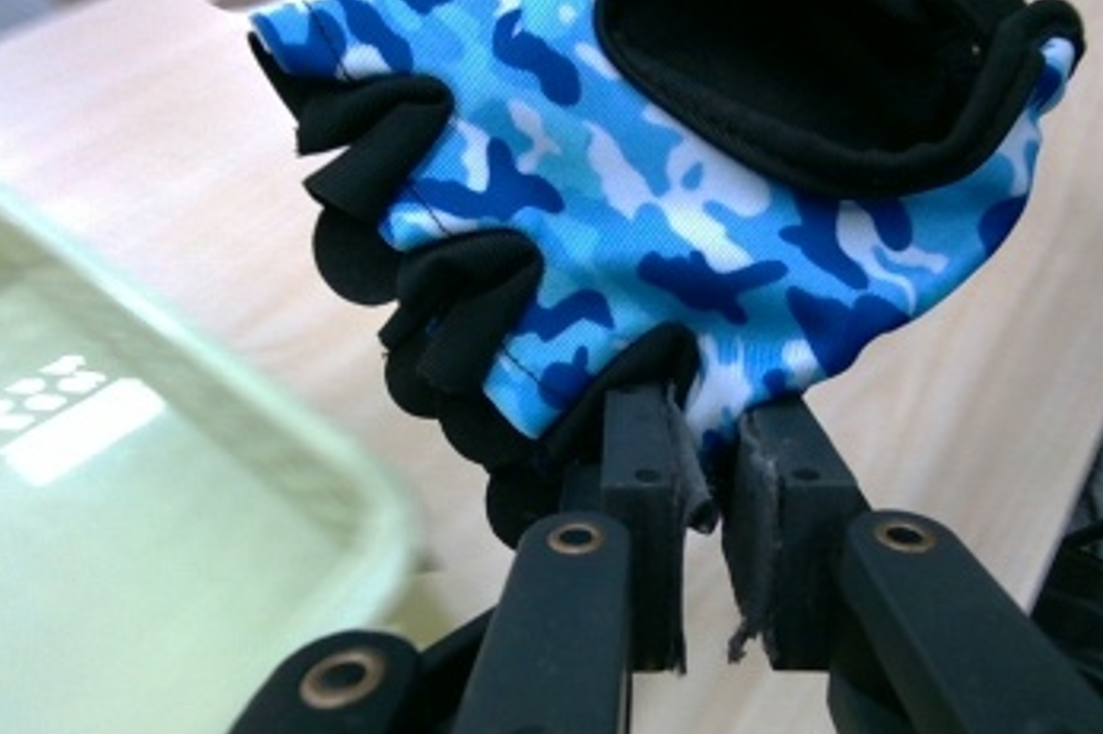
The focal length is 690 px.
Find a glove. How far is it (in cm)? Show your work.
Location: (672, 189)
Endpoints: (316, 244), (996, 244)
Span in pixels = 996 − 316 = 680 px
Actual span ≈ 9.1 cm
Distance from the camera = focal length × actual span ÷ span in pixels = 690 × 9.1 ÷ 680 = 9.2 cm
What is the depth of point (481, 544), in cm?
20.2
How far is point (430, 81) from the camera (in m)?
0.087
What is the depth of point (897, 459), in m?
0.212
